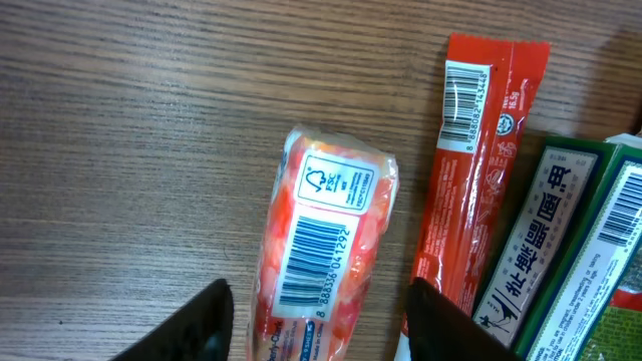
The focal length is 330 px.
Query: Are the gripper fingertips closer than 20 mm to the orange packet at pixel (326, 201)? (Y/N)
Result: N
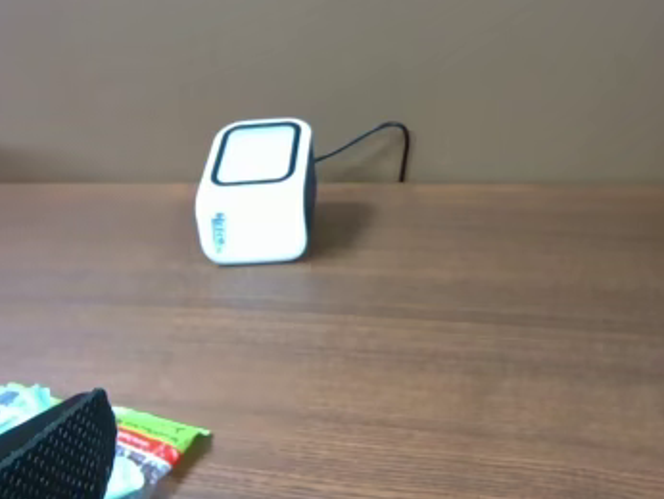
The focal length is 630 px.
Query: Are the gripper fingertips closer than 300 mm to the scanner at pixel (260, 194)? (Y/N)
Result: N
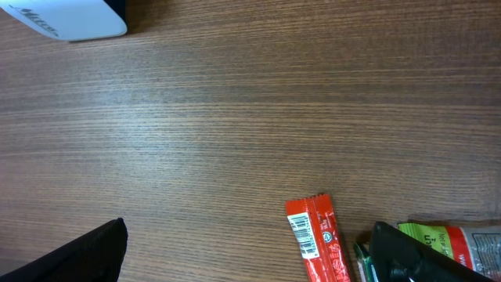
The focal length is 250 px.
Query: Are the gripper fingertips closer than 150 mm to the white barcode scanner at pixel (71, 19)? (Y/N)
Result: N
